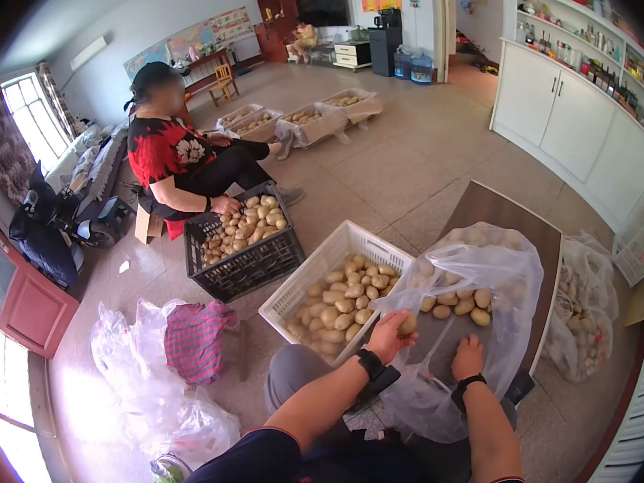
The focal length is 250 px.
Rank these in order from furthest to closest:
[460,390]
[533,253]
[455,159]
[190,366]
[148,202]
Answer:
[455,159], [148,202], [190,366], [533,253], [460,390]

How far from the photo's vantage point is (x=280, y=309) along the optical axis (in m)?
0.883

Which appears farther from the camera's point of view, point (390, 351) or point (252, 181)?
point (252, 181)

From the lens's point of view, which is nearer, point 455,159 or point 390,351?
point 390,351

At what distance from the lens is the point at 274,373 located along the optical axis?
1.472ft

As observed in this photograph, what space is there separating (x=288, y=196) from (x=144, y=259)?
1124 millimetres

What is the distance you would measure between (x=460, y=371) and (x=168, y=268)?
1.573 m

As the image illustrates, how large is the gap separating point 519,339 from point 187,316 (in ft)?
3.760

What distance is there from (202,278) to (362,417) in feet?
2.779

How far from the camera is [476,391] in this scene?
0.389 m

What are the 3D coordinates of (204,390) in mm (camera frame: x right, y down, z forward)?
(-517, 640, 847)

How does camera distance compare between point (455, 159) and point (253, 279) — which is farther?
point (455, 159)

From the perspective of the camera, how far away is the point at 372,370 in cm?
46.2

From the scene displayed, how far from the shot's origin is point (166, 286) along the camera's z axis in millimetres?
1248

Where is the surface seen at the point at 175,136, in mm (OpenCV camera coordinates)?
(-615, -446, 838)

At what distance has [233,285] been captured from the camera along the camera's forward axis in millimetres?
1069

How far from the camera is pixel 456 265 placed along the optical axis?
0.614m

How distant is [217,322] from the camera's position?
2.638 ft

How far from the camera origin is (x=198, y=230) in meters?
1.164

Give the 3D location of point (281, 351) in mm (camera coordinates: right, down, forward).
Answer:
(-88, 236, 493)

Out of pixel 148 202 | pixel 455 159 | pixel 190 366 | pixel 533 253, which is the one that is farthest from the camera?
pixel 455 159

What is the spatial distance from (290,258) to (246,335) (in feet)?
1.315

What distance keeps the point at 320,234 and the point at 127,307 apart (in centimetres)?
130.1
